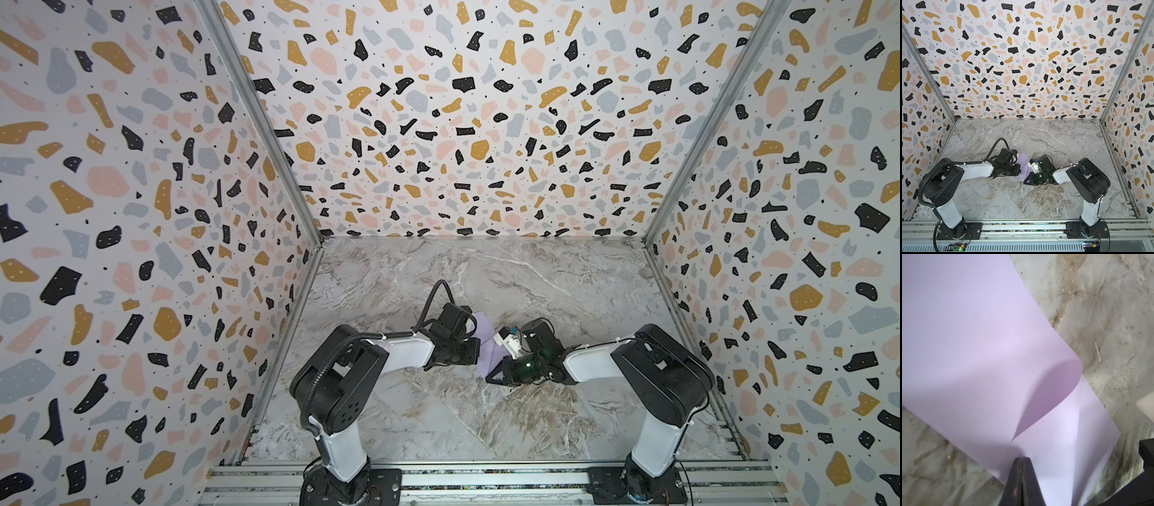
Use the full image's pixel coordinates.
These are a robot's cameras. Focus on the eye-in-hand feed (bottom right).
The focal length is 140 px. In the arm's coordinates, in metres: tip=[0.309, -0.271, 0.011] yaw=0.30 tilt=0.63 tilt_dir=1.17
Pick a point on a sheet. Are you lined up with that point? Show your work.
Sheet: at (934, 341)
Spot straight below the gripper: (1020, 466)
Error right in the picture ≈ -0.050 m
Error up in the picture ≈ 0.073 m
Picture right, in the arm's axes = (cos(yaw), sin(yaw)) = (cos(0.30), sin(0.30)) = (0.955, 0.296)
Picture up, in the arm's axes = (-sin(yaw), cos(yaw)) = (-0.296, 0.955)
Move = error right × picture right + error up × picture up = -0.050 × (0.955, 0.296) + 0.073 × (-0.296, 0.955) = (-0.069, 0.055) m
New position = tip + move = (0.309, -0.271) + (-0.069, 0.055) = (0.240, -0.216) m
Distance to move = √((-0.069)² + 0.055²) = 0.088 m
Lined up (within 0.02 m)? 0.088 ≥ 0.02, so no
